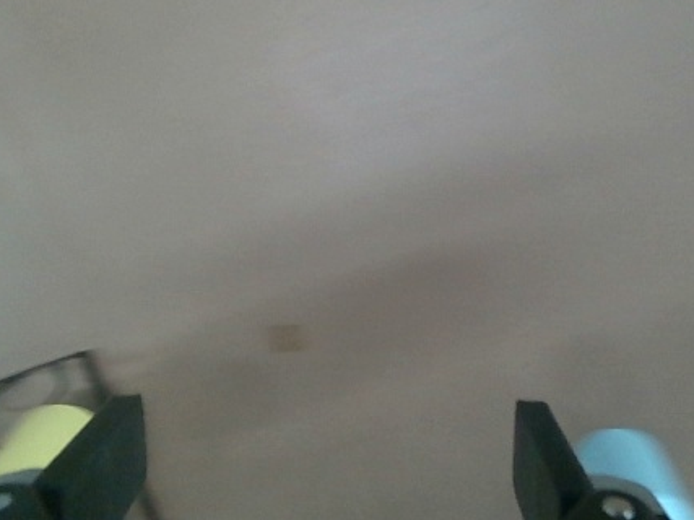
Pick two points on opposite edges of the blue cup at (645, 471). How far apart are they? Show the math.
Actual size ≈ 10.4 cm
Edges: (581, 439), (690, 493)
Size in the image = sqrt((690 - 581)^2 + (493 - 439)^2) = 122 px
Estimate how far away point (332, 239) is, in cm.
51.5
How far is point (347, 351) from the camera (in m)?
0.525
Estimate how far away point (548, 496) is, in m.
0.117
